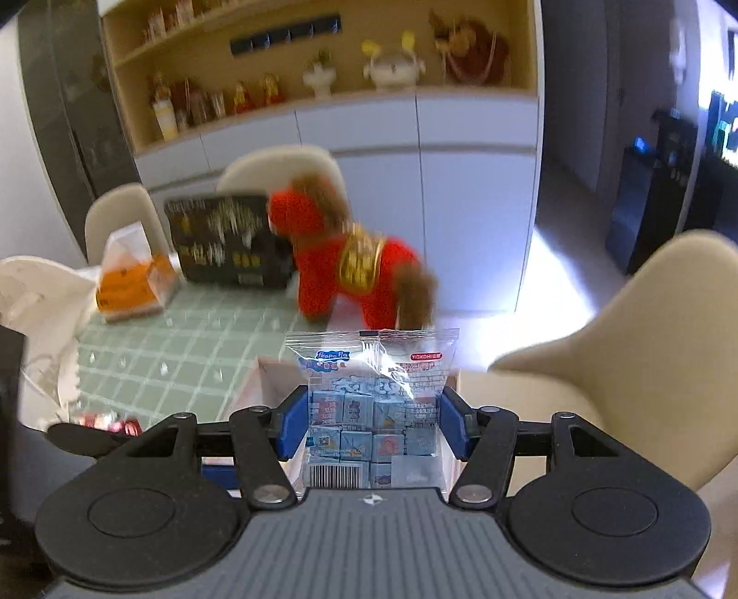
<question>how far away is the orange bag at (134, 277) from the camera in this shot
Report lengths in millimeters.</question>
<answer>roughly 486 millimetres</answer>
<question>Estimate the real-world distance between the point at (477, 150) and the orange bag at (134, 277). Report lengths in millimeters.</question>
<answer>roughly 1059 millimetres</answer>
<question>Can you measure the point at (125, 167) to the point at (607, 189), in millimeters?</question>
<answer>roughly 3107 millimetres</answer>
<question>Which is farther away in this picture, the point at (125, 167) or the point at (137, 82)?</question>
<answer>the point at (125, 167)</answer>
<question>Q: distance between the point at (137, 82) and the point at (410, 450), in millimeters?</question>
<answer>roughly 1793 millimetres</answer>
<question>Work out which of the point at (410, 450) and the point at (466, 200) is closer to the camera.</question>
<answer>the point at (410, 450)</answer>
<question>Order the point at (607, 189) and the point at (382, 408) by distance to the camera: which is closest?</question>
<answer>the point at (382, 408)</answer>
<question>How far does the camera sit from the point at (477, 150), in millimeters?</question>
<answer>roughly 1036 millimetres</answer>
